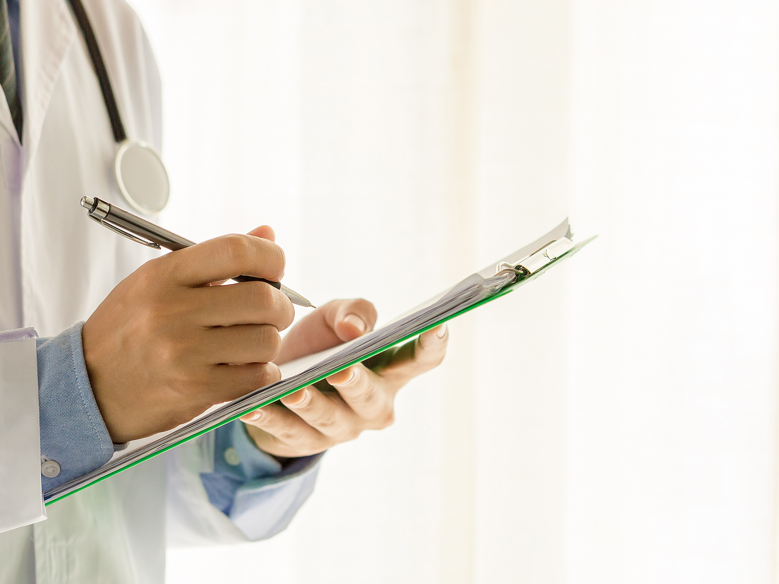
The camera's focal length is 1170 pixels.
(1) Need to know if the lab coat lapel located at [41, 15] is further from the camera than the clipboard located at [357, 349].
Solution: yes
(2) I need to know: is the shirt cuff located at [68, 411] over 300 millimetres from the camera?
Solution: yes
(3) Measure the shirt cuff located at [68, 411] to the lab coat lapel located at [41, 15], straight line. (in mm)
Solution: 357 millimetres
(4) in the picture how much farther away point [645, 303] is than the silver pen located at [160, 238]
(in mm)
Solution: 509 millimetres
